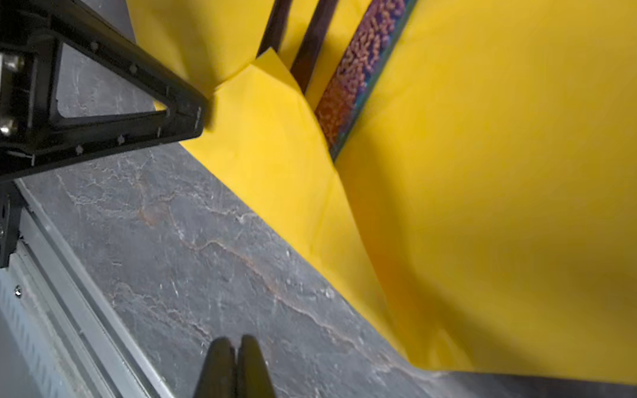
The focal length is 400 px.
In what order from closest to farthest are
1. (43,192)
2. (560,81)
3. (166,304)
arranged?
1. (560,81)
2. (166,304)
3. (43,192)

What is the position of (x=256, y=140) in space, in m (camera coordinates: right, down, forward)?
(-0.023, -0.020, 0.141)

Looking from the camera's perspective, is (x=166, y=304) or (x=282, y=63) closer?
(x=282, y=63)

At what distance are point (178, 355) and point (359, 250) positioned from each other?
11.8 cm

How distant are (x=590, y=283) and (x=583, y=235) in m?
0.010

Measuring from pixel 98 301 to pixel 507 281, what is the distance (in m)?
0.219

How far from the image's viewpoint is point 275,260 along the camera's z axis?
0.155 meters

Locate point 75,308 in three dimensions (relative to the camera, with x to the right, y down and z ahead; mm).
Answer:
(-161, 69, 248)

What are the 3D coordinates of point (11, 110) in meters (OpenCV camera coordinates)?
(-0.103, -0.027, 0.114)

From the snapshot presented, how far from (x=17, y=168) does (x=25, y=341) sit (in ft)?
0.835

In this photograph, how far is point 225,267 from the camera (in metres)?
0.170

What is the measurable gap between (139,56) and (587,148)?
130 millimetres

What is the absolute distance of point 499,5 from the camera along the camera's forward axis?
105 mm

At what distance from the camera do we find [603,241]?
10.5 centimetres

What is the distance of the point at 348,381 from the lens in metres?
0.147

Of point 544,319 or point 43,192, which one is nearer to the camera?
point 544,319

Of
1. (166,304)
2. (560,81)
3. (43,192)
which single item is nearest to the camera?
(560,81)

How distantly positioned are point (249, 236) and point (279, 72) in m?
0.063

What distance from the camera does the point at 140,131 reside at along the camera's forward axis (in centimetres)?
13.9

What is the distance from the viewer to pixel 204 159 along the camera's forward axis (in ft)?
0.518

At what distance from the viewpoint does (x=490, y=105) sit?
11.0cm

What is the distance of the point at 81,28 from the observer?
4.36 inches

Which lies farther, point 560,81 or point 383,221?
point 383,221
